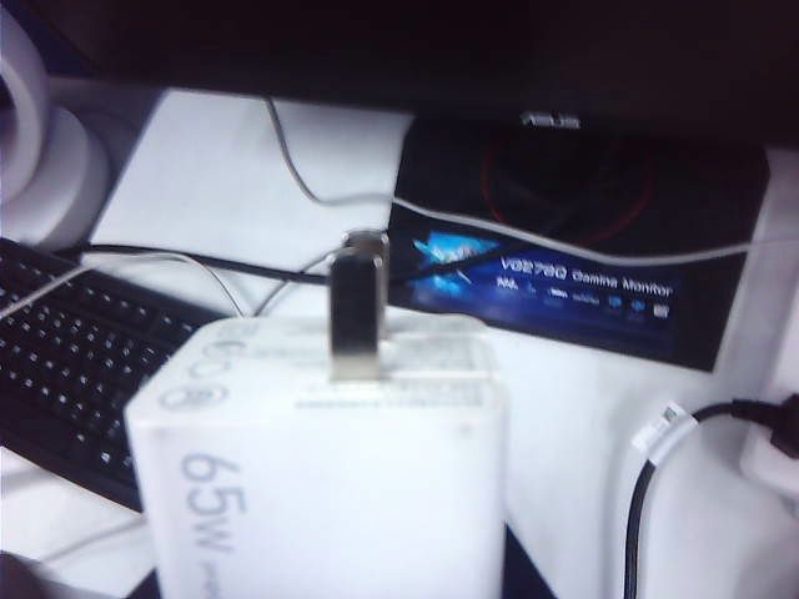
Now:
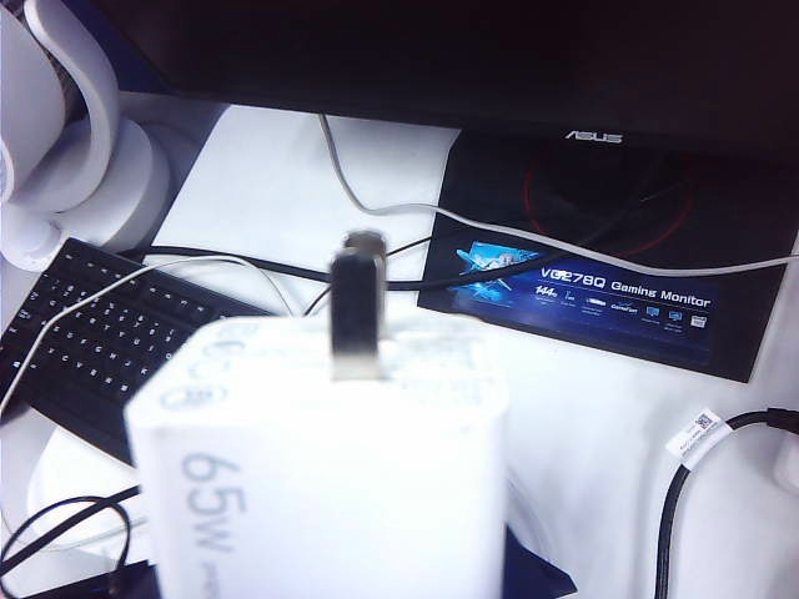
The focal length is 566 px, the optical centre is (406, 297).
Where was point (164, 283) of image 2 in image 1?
[103, 285]
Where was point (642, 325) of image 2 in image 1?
[604, 316]
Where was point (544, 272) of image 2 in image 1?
[505, 264]
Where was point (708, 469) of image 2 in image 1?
[674, 464]
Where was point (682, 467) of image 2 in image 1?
[648, 462]
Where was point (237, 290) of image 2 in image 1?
[181, 290]
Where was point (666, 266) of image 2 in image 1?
[627, 255]
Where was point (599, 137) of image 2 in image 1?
[557, 123]
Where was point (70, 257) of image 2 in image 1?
[2, 258]
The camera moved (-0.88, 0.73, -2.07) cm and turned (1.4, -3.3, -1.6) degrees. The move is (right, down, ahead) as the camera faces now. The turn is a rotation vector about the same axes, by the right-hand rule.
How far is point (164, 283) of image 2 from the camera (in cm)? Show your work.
In image 1: (103, 285)
Lens distortion: small
Corrected for the turn = (103, 285) rotated by (-1.4, 3.3, 1.6) degrees = (144, 291)
Parallax in x = 144 - 164 = -20 px
Pixels from centre = 144 - 406 = -262 px
Depth = (focal length * move right - pixels from centre * move ahead) / parallax = (566 * (-0.88) - (-262) * (-2.07)) / (-20) = (-498.08 - 542.34) / (-20) = -1040.42 / (-20) = 52.0 cm
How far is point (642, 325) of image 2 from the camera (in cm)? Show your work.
In image 1: (604, 316)
Lens distortion: small
Corrected for the turn = (604, 316) rotated by (-1.4, 3.3, 1.6) degrees = (641, 337)
Parallax in y = 337 - 325 = 12 px
Pixels from centre = 337 - 297 = 40 px
Depth = (focal length * move down - pixels from centre * move ahead) / parallax = (566 * 0.73 - 40 * (-2.07)) / 12 = (413.18 - (-82.8)) / 12 = 495.98 / 12 = 41.3 cm
